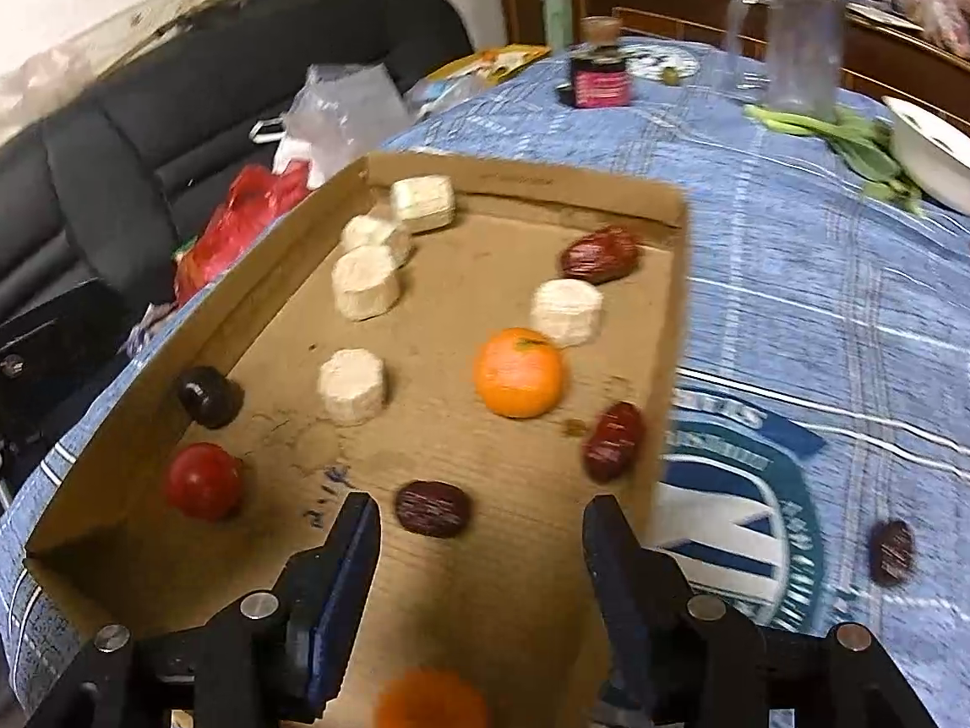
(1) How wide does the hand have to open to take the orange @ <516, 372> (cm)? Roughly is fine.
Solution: About 3 cm, judging by the image.
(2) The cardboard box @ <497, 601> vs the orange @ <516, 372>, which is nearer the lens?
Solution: Looks like the cardboard box.
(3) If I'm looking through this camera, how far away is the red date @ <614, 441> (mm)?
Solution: Looks like 178 mm.
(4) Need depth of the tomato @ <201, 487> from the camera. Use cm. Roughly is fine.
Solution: I'd say 17 cm.
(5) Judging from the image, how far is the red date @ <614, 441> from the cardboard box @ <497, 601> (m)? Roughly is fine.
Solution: Estimated: 0.07 m.
